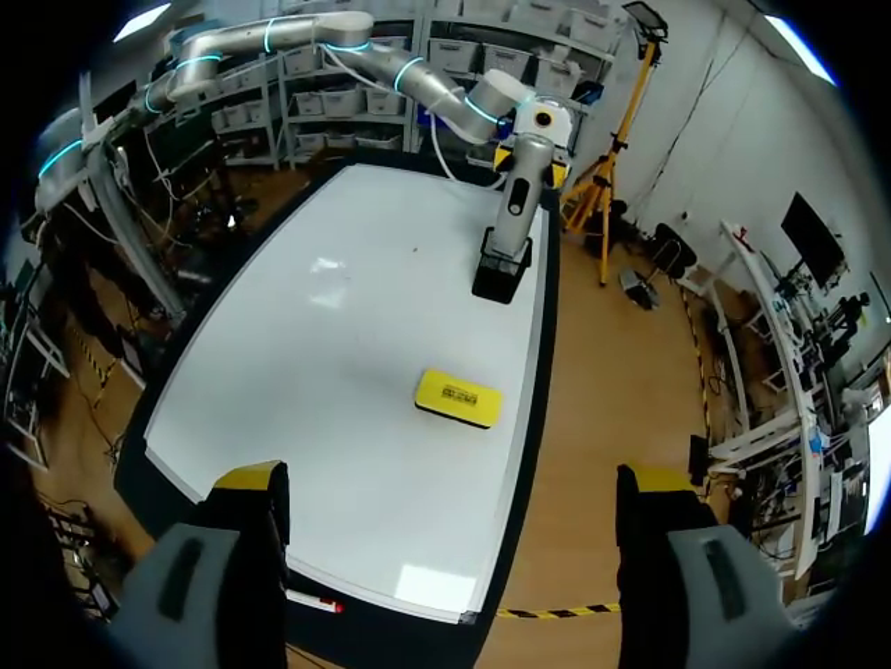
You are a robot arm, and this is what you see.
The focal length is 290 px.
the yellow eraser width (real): 0.05 m
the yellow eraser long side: 0.11 m
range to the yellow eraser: 0.38 m
